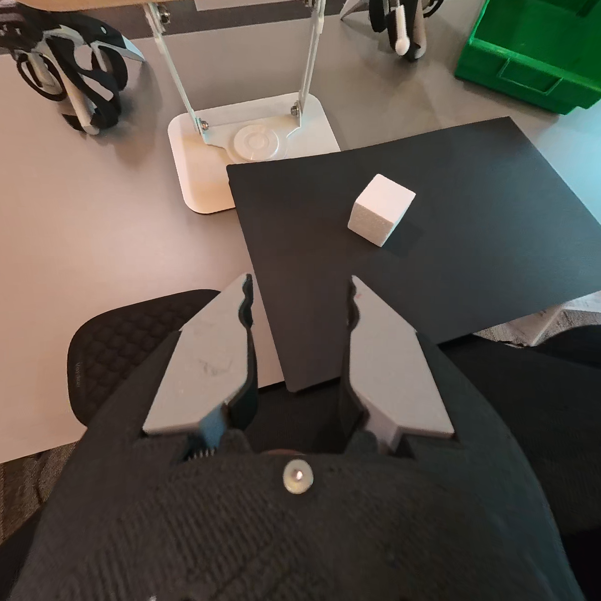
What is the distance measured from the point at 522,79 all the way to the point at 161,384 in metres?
0.59

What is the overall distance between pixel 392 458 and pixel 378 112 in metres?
0.48

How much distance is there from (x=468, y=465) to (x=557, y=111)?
598 mm

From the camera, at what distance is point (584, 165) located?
1.248ft

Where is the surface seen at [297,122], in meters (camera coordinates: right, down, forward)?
(-0.004, -0.258, 0.366)

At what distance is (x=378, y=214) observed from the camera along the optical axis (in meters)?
0.27

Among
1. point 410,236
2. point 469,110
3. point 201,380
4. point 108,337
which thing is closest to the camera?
point 201,380

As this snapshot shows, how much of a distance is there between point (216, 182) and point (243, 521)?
370 mm

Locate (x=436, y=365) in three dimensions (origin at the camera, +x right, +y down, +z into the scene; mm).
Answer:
(42, 20, 79)

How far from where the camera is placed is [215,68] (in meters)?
0.39

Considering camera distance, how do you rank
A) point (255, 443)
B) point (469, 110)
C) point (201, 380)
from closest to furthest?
point (201, 380), point (255, 443), point (469, 110)

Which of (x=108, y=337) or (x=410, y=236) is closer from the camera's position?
(x=108, y=337)

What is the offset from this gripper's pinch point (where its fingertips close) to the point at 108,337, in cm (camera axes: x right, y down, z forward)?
(-20.4, 5.5, 11.6)

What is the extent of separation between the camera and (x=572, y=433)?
0.482 feet

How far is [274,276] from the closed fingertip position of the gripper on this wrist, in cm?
14.7

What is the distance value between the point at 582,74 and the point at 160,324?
2.384 feet

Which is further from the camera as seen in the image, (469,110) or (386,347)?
(469,110)

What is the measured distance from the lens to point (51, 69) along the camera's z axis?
33.6 centimetres

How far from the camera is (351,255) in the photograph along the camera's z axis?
12.11 inches

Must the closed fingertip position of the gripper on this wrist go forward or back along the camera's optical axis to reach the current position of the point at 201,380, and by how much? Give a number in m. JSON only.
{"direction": "back", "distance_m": 0.078}

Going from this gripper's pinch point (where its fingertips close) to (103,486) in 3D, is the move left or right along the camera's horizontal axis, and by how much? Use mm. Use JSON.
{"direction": "left", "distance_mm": 40}

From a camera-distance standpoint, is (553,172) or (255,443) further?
(553,172)

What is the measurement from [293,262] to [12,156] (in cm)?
40.4

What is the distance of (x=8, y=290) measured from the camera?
0.29 m

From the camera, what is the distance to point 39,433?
25.8 cm

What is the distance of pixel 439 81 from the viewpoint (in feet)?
1.34

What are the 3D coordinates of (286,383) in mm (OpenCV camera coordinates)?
(-14, 86, 260)
